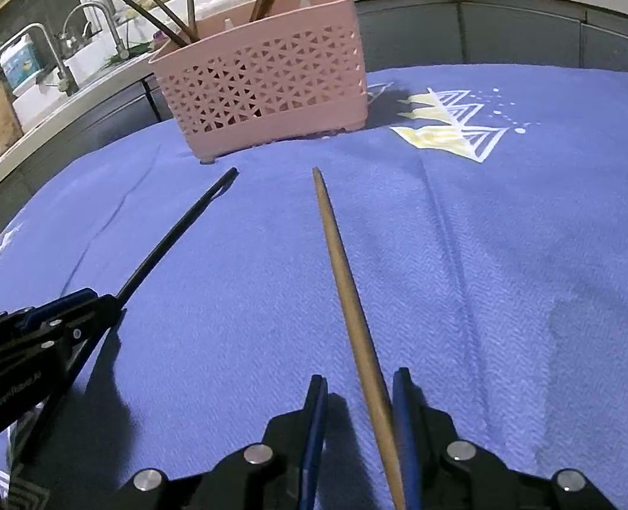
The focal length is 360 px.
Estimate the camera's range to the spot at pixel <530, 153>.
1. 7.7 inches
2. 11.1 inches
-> 1
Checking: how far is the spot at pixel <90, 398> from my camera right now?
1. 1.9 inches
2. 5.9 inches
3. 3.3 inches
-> 2
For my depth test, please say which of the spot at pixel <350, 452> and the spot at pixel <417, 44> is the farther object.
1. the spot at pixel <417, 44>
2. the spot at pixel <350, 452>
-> 1
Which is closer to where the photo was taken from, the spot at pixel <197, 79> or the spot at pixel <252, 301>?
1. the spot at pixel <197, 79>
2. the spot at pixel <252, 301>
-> 2
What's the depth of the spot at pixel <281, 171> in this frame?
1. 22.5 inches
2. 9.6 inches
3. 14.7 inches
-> 2
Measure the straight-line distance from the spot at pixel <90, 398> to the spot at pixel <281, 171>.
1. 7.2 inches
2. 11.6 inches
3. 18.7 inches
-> 1
